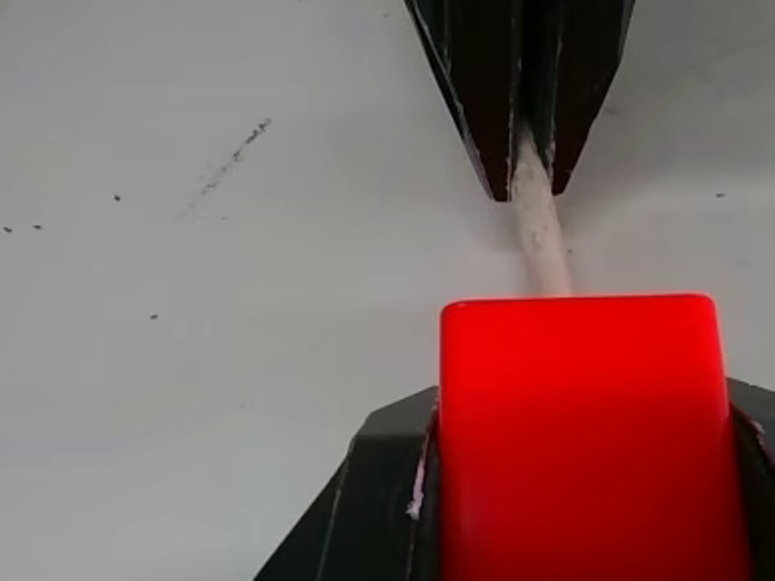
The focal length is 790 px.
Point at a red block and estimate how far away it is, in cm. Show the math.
Pixel: (588, 440)
Edge pixels: (440, 447), (731, 440)
Apparent size = √((731 − 440)² + (447 − 440)²) = 291 px
Actual size ≈ 2.8 cm
Distance = focal length × actual size / apparent size = 790 × 2.8 / 291 = 7.6 cm
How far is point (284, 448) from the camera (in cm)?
10.1
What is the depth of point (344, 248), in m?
0.110
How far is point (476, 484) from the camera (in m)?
0.076
